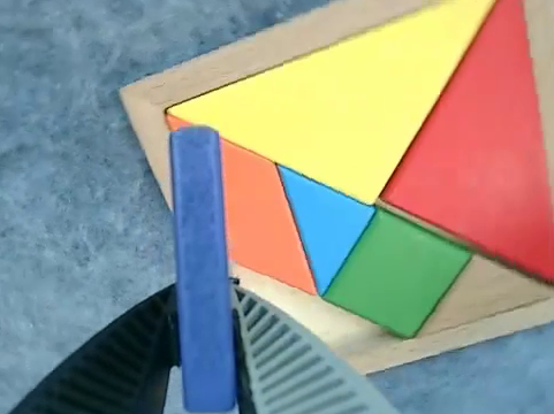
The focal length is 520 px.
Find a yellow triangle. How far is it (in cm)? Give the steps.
Location: (346, 97)
Edge pixels: (331, 45), (385, 182)
Size in the image = sqrt((385 - 331)^2 + (182 - 45)^2) = 147 px
True size: about 4.6 cm
Distance from the camera = focal length * true size / size in the image = 520 * 4.6 / 147 = 16.3 cm
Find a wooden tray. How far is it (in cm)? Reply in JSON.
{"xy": [312, 39], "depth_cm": 14.8}
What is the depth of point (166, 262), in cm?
17.8
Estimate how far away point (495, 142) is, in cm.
15.9
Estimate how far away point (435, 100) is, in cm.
15.4
